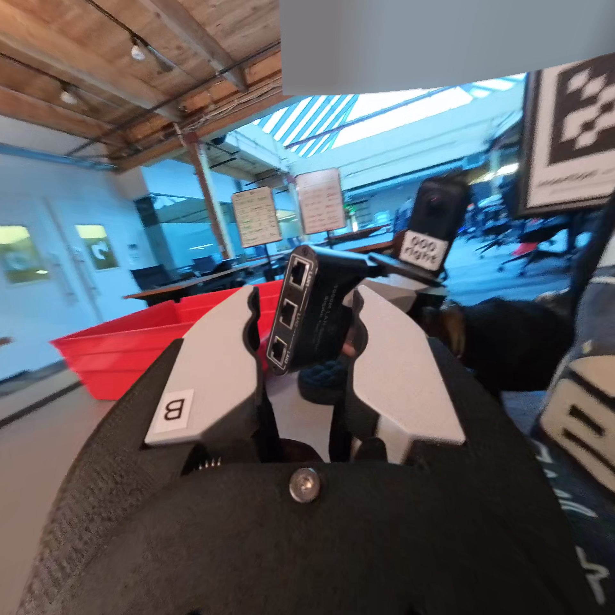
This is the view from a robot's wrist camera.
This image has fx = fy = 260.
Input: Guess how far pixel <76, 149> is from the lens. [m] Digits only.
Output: 4.000
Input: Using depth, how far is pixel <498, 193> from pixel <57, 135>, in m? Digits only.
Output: 7.192
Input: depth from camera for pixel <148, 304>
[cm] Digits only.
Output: 276.2
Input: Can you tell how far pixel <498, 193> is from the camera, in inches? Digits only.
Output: 171.3
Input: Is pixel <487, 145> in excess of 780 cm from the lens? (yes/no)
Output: no
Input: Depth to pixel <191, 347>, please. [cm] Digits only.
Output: 8.7
